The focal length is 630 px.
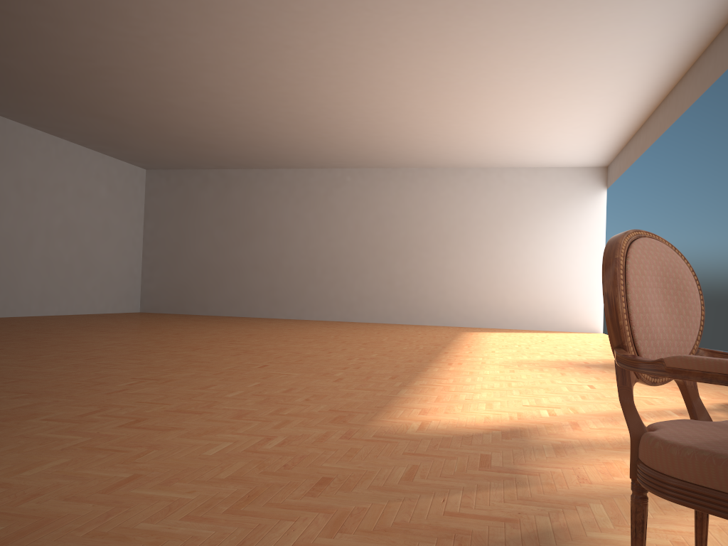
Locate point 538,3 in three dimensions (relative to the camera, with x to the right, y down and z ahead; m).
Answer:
(1.92, -3.06, 6.94)

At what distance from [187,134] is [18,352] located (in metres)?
7.95

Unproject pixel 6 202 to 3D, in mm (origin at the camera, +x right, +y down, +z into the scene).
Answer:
(-7215, -1569, 12733)

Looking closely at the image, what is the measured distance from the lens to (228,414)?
12.1 feet

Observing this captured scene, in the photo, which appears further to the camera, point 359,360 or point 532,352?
point 532,352

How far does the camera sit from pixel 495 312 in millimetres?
15592

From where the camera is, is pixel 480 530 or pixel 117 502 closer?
pixel 480 530

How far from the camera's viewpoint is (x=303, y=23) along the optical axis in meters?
7.69

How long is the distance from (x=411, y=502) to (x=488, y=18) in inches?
258

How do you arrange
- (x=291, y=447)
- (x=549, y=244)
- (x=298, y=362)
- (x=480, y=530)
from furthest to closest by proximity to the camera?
1. (x=549, y=244)
2. (x=298, y=362)
3. (x=291, y=447)
4. (x=480, y=530)

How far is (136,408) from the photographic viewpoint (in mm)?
3756

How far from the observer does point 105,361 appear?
237 inches

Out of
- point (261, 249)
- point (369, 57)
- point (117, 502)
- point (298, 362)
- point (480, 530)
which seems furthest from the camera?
point (261, 249)

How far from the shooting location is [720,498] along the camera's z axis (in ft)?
4.12

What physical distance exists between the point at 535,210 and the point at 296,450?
534 inches

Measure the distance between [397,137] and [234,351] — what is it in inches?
282

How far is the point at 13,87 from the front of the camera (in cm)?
1065

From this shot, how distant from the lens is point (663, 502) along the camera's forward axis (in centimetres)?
233

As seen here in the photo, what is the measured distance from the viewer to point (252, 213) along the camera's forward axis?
1699 centimetres

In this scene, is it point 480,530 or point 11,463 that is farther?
point 11,463

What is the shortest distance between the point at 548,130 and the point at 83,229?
426 inches

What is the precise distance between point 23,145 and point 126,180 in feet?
12.2

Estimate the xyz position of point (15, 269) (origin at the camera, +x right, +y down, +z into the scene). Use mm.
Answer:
(-7192, -239, 13028)
